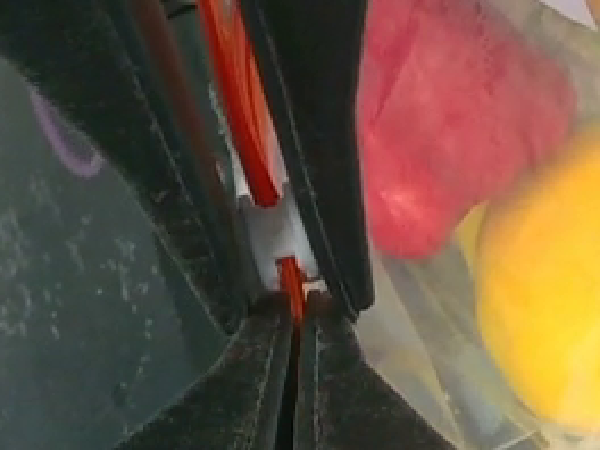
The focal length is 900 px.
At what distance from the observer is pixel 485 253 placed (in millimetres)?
246

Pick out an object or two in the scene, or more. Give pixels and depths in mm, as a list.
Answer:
- slider [271,242]: 136 mm

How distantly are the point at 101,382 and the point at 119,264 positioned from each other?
0.064m

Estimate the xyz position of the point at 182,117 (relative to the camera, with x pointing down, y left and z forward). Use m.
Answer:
(-0.013, 0.014, 0.109)

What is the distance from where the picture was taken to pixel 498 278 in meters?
0.244

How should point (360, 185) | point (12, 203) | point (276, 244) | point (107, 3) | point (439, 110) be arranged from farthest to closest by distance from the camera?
point (12, 203), point (439, 110), point (276, 244), point (360, 185), point (107, 3)

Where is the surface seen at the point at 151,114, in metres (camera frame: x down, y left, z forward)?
(-0.012, 0.016, 0.099)

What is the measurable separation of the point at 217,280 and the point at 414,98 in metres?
0.133

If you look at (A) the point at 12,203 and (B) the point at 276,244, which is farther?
(A) the point at 12,203

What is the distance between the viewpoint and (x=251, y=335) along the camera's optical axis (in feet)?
0.388

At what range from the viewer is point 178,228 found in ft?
0.368

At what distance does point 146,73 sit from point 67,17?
12 millimetres

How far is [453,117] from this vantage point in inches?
9.49

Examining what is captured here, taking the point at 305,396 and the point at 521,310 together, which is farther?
the point at 521,310

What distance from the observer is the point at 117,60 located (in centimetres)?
9.2

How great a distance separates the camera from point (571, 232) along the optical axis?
0.793 feet

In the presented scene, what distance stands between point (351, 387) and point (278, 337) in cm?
2.0

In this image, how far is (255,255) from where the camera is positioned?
0.443 feet
